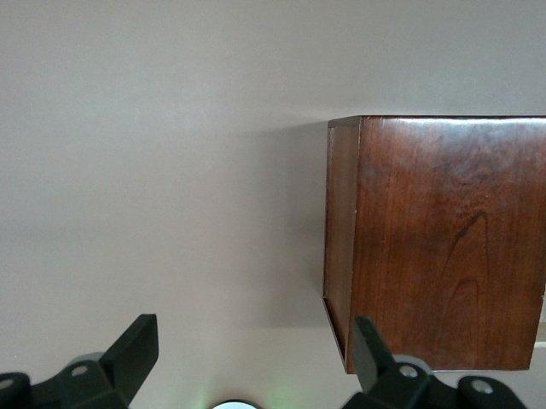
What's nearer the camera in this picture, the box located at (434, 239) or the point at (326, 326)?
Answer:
The box located at (434, 239).
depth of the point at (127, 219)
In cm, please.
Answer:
About 62.1 cm.
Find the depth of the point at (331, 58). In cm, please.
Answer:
About 56.3 cm.
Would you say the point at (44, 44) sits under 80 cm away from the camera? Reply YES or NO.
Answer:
YES.
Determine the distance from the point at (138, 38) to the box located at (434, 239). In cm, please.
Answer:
About 55.6 cm.
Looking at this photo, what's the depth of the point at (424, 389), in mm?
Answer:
About 97 mm.
